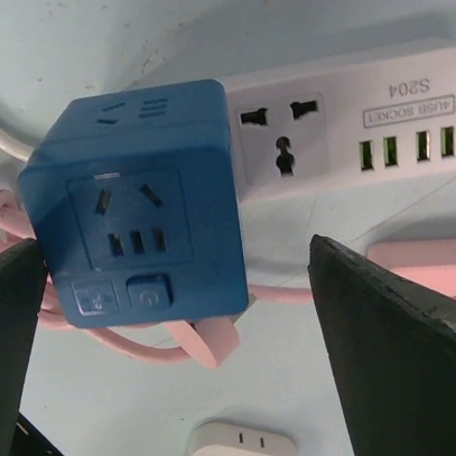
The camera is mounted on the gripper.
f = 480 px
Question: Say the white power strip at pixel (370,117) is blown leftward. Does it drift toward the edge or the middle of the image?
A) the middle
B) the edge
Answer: A)

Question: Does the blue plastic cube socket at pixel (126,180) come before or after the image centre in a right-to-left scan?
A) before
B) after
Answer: B)

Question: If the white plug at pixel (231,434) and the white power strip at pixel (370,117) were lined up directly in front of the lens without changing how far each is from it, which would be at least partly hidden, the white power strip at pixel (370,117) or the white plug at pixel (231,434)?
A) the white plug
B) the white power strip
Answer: A)

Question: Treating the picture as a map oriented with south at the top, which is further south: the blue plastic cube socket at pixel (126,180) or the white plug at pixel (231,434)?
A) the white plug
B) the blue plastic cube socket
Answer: B)

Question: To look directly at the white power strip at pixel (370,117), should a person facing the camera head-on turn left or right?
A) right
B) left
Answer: B)

